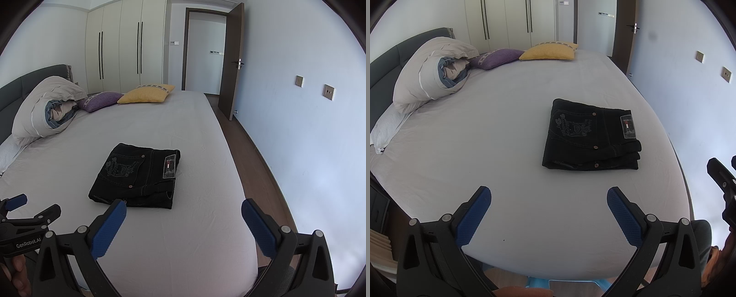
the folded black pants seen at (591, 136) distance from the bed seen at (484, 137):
12.5in
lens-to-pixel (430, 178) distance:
12.1in
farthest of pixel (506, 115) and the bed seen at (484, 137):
pixel (506, 115)
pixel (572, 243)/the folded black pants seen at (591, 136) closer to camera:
pixel (572, 243)
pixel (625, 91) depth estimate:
24.2in
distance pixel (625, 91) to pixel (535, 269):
31.0in
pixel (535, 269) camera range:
7.4in
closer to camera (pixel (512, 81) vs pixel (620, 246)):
pixel (620, 246)
